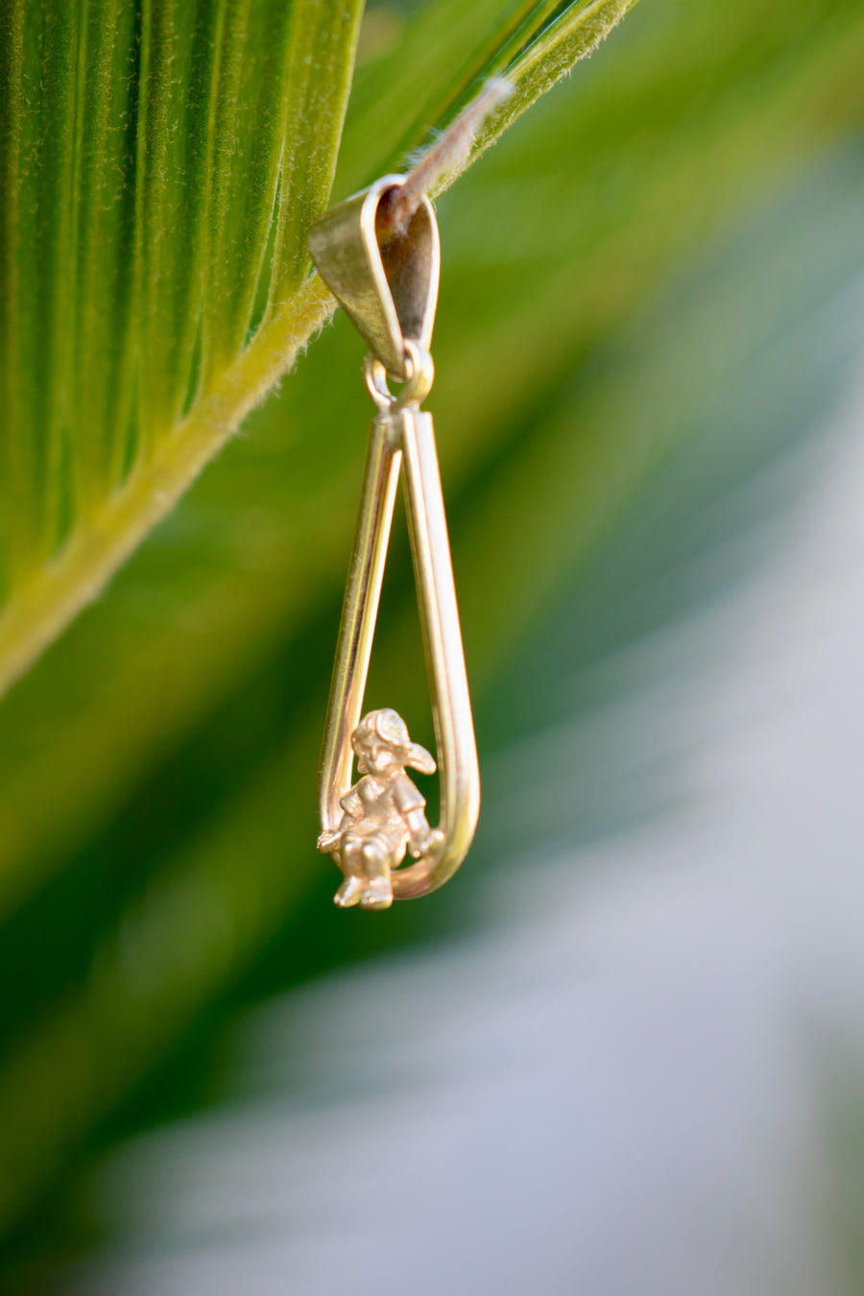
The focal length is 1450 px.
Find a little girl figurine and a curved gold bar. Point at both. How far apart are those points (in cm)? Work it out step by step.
Little girl figurine: at (380, 813), depth ≈ 7.1 cm
Curved gold bar: at (436, 634), depth ≈ 7.0 cm
Offset across the image ≈ 0.9 cm
Depth offset = 7.1 − 7.0 = 0.1 cm
Total distance = √(offset across the image² + depth offset²) = √(0.9² + 0.1²) = 0.9 cm
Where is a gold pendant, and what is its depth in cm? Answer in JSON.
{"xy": [396, 444], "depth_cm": 7.2}
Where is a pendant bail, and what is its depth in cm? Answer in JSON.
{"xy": [380, 271], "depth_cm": 6.6}
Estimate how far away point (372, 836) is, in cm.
7.1
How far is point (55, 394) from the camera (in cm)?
8.2
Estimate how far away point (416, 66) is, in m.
0.080
